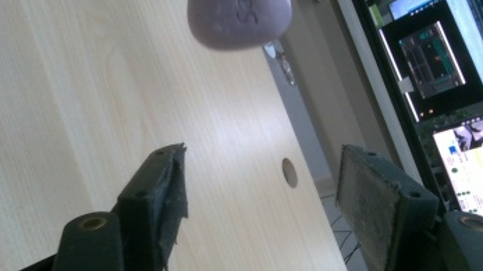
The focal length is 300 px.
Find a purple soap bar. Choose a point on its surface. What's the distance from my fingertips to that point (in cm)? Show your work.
Where the fingertips would meet: at (257, 169), depth ~ 11.2 cm
Purple soap bar: at (238, 10), depth ~ 13.9 cm
Ahead = object depth - fingertip depth = 13.9 - 11.2 = 2.7 cm
Right of the fingertips ~ -0.6 cm
Down from the fingertips ~ -7.1 cm
Distance = sqrt(ahead**2 + right**2 + down**2) = sqrt(2.7**2 + (-0.6)**2 + (-7.1)**2) = 7.6 cm
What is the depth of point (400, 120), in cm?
114.5
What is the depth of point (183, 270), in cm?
25.0
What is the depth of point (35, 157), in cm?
18.5
